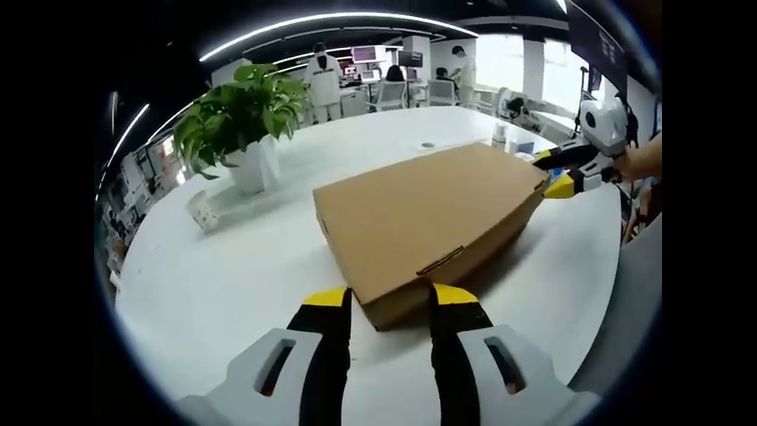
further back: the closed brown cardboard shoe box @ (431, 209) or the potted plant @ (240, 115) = potted plant
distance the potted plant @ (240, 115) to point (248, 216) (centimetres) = 21.4
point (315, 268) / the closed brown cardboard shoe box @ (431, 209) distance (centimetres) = 17.3
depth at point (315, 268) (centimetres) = 23.2
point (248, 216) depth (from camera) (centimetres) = 32.4
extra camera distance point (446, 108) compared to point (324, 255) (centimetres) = 77.0
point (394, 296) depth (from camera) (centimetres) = 11.0
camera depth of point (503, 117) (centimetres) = 365.8
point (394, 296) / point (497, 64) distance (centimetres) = 612.3
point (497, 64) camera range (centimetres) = 345.2
